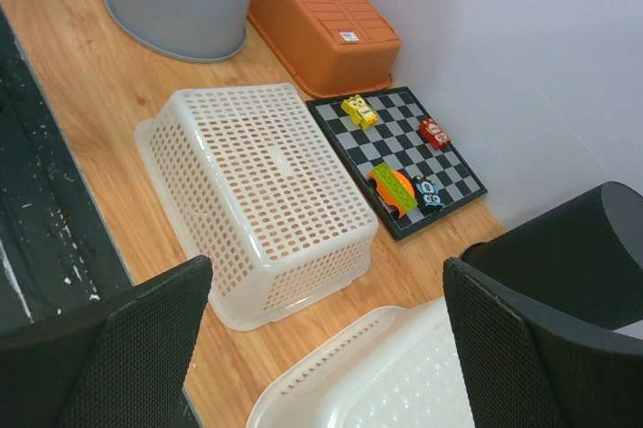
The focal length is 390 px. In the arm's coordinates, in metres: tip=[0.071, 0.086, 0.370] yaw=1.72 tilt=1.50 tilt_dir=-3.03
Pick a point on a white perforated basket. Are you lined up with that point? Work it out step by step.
White perforated basket: at (266, 207)
Spot straight below the gripper: (180, 408)
Error right in the image ≈ 0.036 m
Error up in the image ≈ 0.213 m
Image right, in the arm's axes = (cos(yaw), sin(yaw)) = (cos(1.72), sin(1.72)) = (-0.149, 0.989)
Image up, in the arm's axes = (-sin(yaw), cos(yaw)) = (-0.989, -0.149)
Move = error right * image right + error up * image up = 0.036 * (-0.149, 0.989) + 0.213 * (-0.989, -0.149) = (-0.216, 0.004) m
New position = tip + move = (0.071, 0.086) + (-0.216, 0.004) = (-0.145, 0.090) m
Distance to move = sqrt((-0.216)^2 + 0.004^2) = 0.216 m
Lined up (within 0.02 m)? 0.216 >= 0.02, so no
